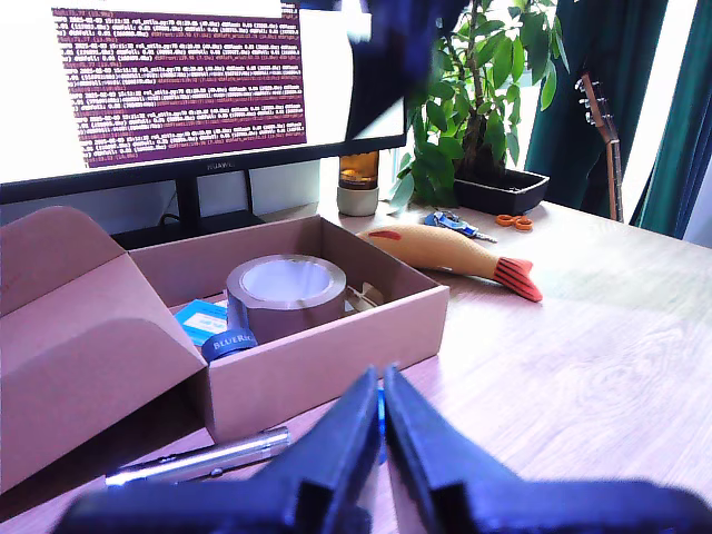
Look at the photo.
Question: Which is nearest the camera out of the spot at (684, 218) and the tape roll at (286, 292)? Reply in plain English. (Use "None" if it's out of view.)
Answer: The tape roll at (286, 292), I think.

Question: Is a blue packet visible? True or false?
Answer: True.

Question: Point to the cardboard box. (Use "None" if it's out of view.)
Answer: (334, 352)

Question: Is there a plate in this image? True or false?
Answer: False.

Question: Depth check: which is nearer the camera, the spot at (654, 138) or the spot at (28, 283)? Reply in plain English.
Answer: It looks like the spot at (28, 283) is nearer.

Question: Can you estimate how far the spot at (328, 108) is from the spot at (500, 310)? Reply in plain English.
Answer: roughly 31.3 cm

